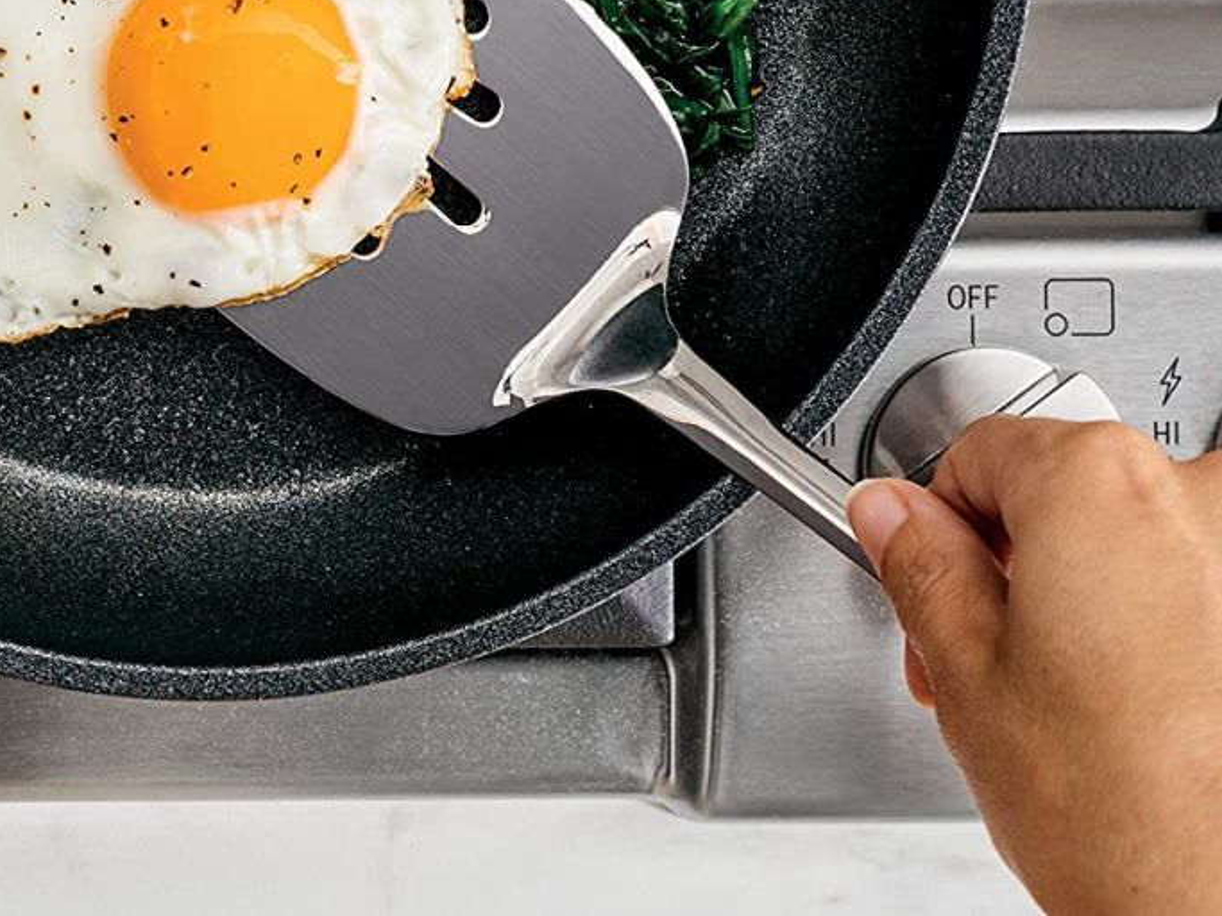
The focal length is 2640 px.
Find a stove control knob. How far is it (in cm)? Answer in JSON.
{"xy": [970, 401], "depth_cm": 44.9}
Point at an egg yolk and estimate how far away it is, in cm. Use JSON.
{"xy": [231, 86], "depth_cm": 44.9}
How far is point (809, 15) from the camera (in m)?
0.482
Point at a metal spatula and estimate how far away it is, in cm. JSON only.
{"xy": [537, 253], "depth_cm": 46.2}
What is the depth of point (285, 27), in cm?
45.2
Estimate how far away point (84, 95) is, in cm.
45.9
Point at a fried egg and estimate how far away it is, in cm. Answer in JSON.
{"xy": [129, 77], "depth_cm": 45.4}
